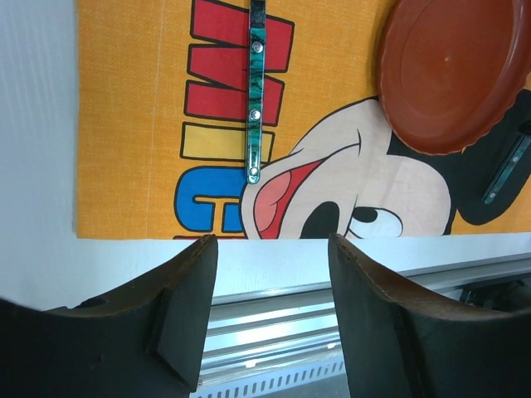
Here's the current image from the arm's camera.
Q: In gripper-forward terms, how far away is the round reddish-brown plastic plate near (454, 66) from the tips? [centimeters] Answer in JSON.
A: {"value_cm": 20.4}
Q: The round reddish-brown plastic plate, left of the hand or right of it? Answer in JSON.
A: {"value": "right"}
